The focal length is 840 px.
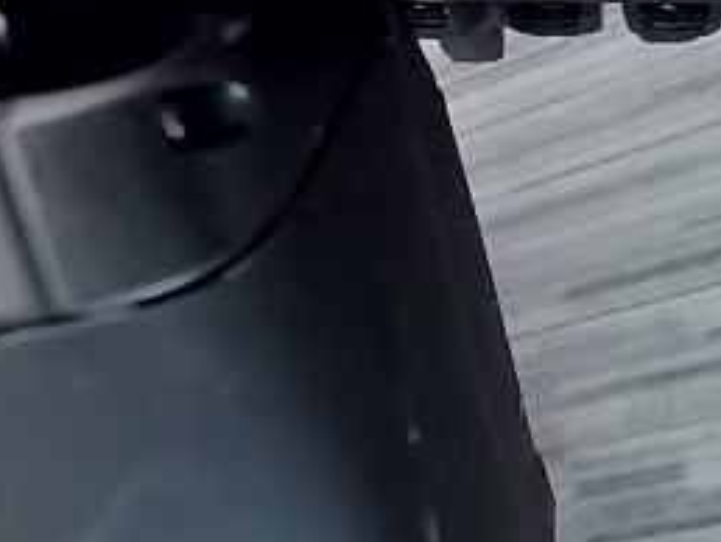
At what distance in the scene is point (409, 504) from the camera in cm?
6.4

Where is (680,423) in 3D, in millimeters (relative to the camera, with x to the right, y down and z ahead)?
(242, 118, 617)

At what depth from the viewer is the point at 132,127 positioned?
0.052 meters

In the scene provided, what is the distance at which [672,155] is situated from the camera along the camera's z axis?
0.626 metres

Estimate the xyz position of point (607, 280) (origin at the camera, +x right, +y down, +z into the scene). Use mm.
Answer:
(197, 10, 656)

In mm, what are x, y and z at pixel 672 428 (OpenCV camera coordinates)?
(236, 123, 621)

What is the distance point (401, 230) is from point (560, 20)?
50mm

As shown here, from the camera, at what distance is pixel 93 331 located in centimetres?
5.8

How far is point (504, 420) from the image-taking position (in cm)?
8.3

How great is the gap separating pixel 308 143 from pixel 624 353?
0.632 metres

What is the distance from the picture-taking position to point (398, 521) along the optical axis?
6.4 centimetres

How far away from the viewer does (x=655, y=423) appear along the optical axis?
62.9 cm

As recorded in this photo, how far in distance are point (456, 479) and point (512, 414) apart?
0.019m

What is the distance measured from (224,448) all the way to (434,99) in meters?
0.035

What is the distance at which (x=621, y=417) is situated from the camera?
646 millimetres

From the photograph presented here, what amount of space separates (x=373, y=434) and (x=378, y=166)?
1.9 centimetres

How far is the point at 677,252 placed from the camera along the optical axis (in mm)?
621
